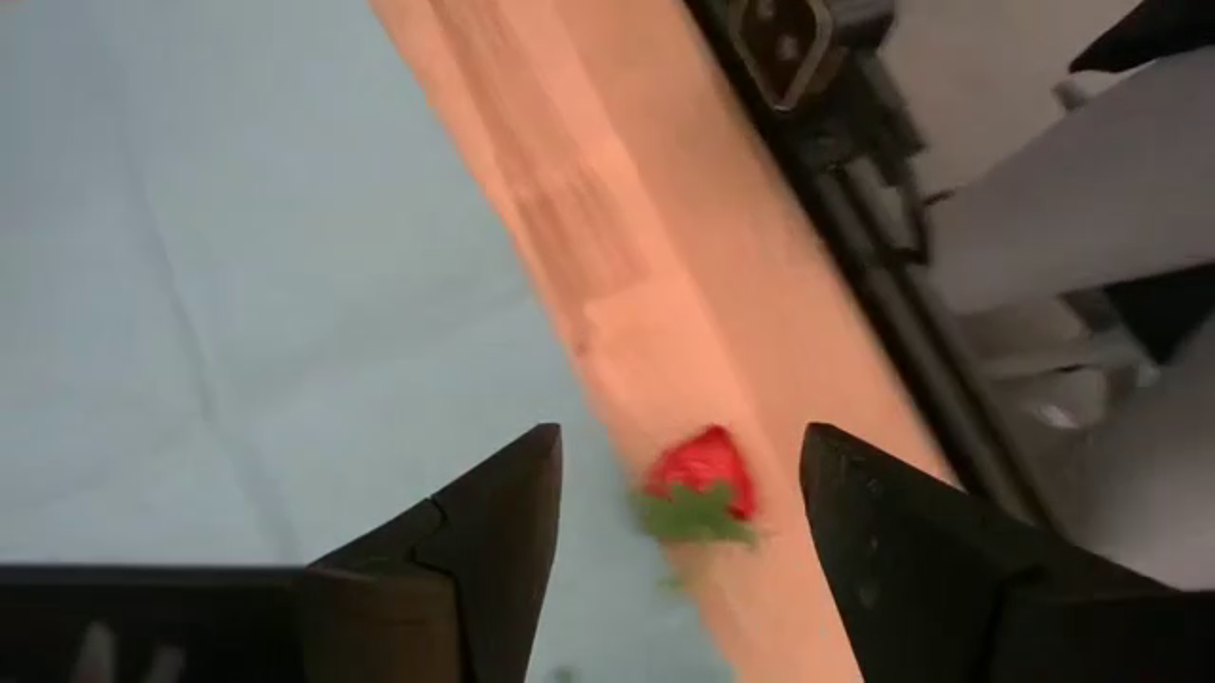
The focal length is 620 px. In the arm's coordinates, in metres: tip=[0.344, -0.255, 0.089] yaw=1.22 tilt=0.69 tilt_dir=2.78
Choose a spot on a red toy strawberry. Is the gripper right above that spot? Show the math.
Red toy strawberry: at (693, 501)
Where the gripper would land: (648, 497)
Error right in the picture ≈ 0.012 m
Error up in the picture ≈ -0.002 m
Picture right, in the arm's axes = (cos(yaw), sin(yaw)) = (cos(1.22), sin(1.22)) = (0.344, 0.939)
Picture up, in the arm's axes = (-sin(yaw), cos(yaw)) = (-0.939, 0.344)
Move = error right × picture right + error up × picture up = 0.012 × (0.344, 0.939) + (-0.002) × (-0.939, 0.344) = (0.006, 0.011) m
Goal = tip + move = (0.344, -0.255) + (0.006, 0.011) = (0.350, -0.244) m
Distance to move = √(0.006² + 0.011²) = 0.013 m
Lined up (within 0.02 m)? 0.013 < 0.02, so yes
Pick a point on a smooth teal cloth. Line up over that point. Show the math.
Smooth teal cloth: at (280, 351)
Where the gripper would land: (648, 497)
Error right in the picture ≈ -0.120 m
Error up in the picture ≈ 0.049 m
Picture right, in the arm's axes = (cos(yaw), sin(yaw)) = (cos(1.22), sin(1.22)) = (0.344, 0.939)
Picture up, in the arm's axes = (-sin(yaw), cos(yaw)) = (-0.939, 0.344)
Move = error right × picture right + error up × picture up = -0.120 × (0.344, 0.939) + 0.049 × (-0.939, 0.344) = (-0.087, -0.096) m
Goal = tip + move = (0.344, -0.255) + (-0.087, -0.096) = (0.257, -0.351) m
Distance to move = √((-0.087)² + (-0.096)²) = 0.130 m
Lined up before the move (within 0.02 m)? 0.130 ≥ 0.02, so no
